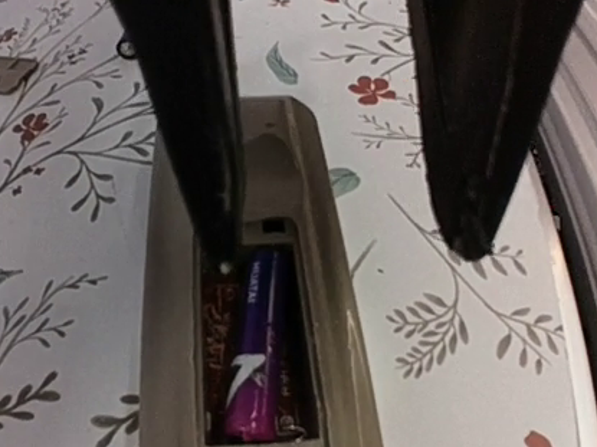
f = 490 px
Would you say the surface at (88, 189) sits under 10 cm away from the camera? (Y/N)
N
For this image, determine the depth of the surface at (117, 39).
20.3 cm
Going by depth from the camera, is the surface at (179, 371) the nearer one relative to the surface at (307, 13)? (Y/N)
Y
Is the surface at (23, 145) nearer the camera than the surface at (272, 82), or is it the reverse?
the surface at (23, 145)
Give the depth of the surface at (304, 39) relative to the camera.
20.5 cm
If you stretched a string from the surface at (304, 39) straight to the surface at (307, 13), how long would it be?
2.5 cm
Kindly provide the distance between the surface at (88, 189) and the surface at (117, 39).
9.4 cm
